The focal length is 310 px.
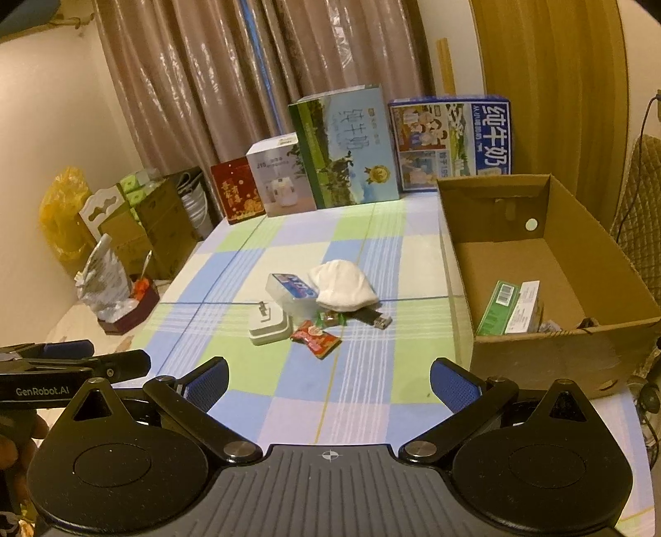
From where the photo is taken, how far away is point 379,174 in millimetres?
670

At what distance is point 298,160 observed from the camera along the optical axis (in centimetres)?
67.1

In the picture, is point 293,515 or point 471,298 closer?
point 293,515

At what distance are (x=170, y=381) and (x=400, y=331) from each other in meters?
0.360

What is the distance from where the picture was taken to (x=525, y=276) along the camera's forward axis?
0.426 meters

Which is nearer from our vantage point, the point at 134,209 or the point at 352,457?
the point at 352,457

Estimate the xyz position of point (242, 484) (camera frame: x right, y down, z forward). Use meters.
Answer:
(-0.016, 0.036, 0.046)

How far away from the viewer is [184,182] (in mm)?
1497

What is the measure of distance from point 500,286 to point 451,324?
8.8 cm

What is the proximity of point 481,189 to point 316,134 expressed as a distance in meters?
0.372

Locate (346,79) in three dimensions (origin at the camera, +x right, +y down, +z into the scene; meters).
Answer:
(0.078, -1.002, 1.260)

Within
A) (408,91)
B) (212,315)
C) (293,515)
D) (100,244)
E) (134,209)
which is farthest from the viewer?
(408,91)

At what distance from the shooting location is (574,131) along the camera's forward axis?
1.876 ft

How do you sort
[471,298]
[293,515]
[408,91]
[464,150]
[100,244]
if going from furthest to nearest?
[408,91] > [100,244] > [464,150] > [471,298] > [293,515]

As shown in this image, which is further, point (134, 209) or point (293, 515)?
point (134, 209)

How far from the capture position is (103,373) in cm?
14.4

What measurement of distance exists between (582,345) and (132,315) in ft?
4.193

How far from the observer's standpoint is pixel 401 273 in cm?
50.4

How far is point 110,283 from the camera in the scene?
3.500 feet

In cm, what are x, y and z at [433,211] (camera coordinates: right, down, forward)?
(22.5, -16.3, 63.5)

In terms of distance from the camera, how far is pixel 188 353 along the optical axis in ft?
1.528

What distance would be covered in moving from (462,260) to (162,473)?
51.7 centimetres

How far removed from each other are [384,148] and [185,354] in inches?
22.58
